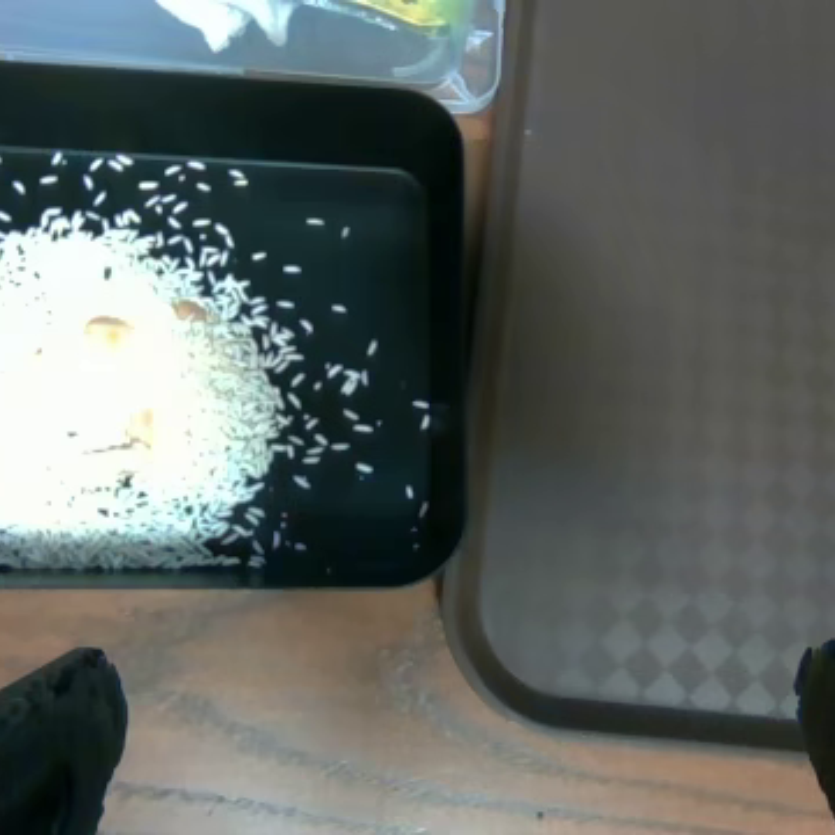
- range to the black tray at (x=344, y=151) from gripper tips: 10.6in.
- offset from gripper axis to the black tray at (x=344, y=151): Left 1.8in, up 1.4in.
